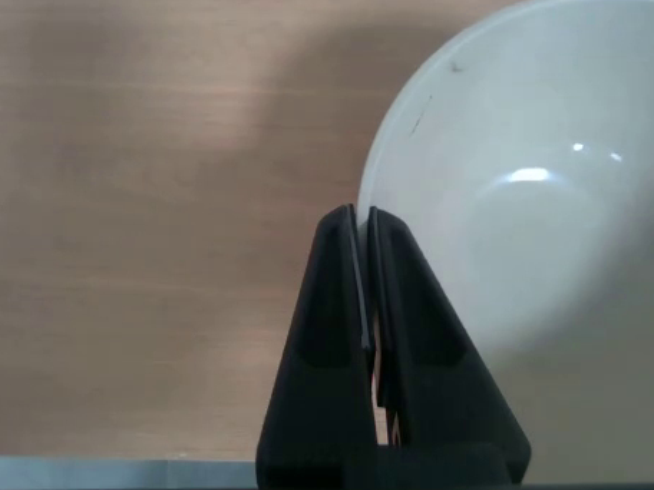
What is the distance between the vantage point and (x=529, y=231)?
17.6 centimetres

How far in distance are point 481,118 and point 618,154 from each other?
0.06 meters

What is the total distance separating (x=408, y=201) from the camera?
0.15m

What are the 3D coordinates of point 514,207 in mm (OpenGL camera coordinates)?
(70, 14, -175)

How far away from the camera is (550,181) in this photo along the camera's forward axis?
175 mm

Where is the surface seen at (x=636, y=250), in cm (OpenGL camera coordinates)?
(11.4, -0.2, -17.1)

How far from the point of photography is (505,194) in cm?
17.4

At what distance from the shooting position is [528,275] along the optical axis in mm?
176

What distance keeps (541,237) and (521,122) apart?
45mm

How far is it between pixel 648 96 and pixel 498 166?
0.05m

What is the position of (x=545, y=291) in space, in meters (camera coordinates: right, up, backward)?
(0.082, -0.018, -0.176)

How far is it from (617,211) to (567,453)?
8.9cm

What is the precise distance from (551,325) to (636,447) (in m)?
0.05

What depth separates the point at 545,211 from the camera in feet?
0.58

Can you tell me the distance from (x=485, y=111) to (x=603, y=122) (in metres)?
0.04

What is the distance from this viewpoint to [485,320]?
0.566 feet

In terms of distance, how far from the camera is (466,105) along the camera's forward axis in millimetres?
147

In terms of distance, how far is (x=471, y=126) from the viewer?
0.509 ft
